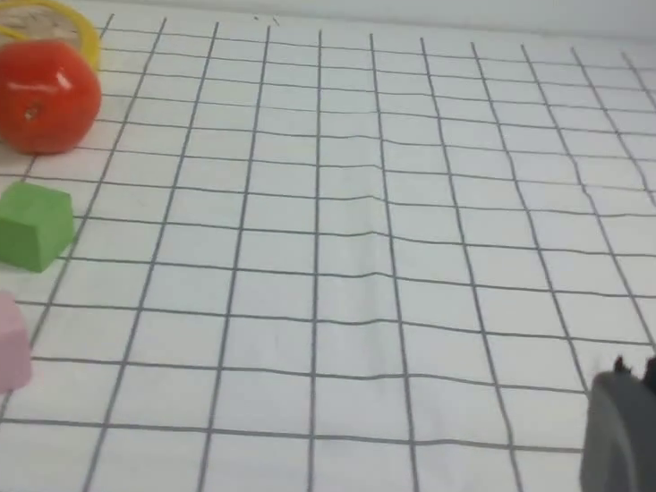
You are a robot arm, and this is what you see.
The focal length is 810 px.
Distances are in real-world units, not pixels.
The distance separating point (412,421) and point (160,0) is roughly 52.1cm.
Point (84,342) lies at a distance from point (213,466) of about 10.4cm.
The vector from point (574,376) to point (183,164) has a length of 29.2cm.
Compared with point (412,421), point (160,0) is farther from the lens by 36.2cm.
Looking at point (183,164) and point (84,342), the one further back is point (183,164).
